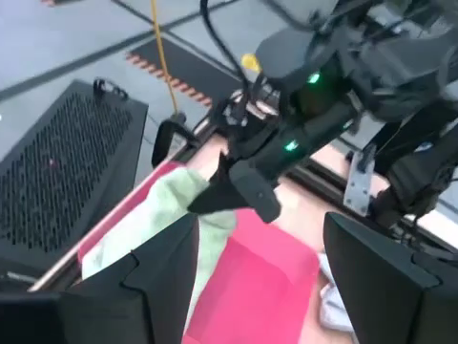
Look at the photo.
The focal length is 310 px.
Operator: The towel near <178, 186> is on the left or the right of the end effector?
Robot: Left
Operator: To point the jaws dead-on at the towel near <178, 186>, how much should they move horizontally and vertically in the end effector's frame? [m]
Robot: Left 0.075 metres, down 0.077 metres
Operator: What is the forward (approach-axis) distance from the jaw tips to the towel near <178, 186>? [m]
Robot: 0.227 metres
